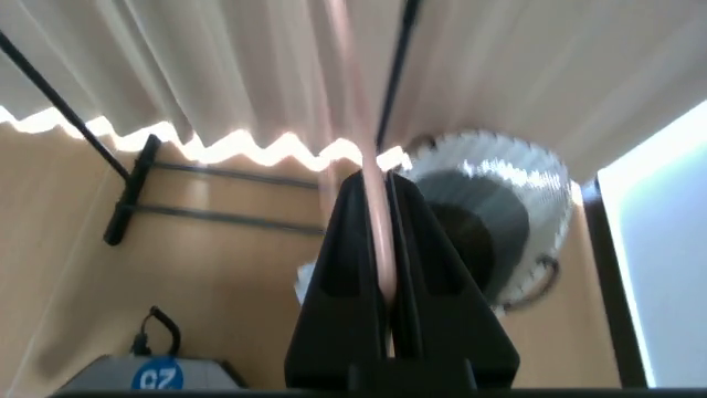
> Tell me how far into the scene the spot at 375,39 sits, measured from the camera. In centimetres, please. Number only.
80.4
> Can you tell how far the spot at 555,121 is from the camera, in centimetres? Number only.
105.6
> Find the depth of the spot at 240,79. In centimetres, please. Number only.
92.1
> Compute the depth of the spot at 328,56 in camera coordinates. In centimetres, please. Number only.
85.1
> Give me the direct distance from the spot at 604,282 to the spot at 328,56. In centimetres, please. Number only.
107.2
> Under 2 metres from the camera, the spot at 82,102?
Yes.
